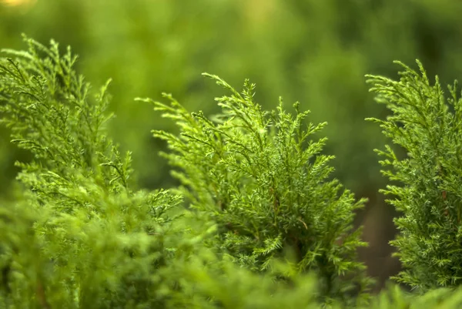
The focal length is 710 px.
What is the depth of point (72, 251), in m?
0.537
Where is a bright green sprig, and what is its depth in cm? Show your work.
Pixel: (266, 186)
Opposite edges: (165, 95), (366, 283)
Size in the image = √((366 − 165)² + (283 − 95)²) = 275 px
True size ≈ 23.0 cm
Distance = focal length × true size ÷ size in the image = 710 × 23.0 ÷ 275 = 59.4 cm
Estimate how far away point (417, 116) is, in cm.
57.4
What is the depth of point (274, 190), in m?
0.577
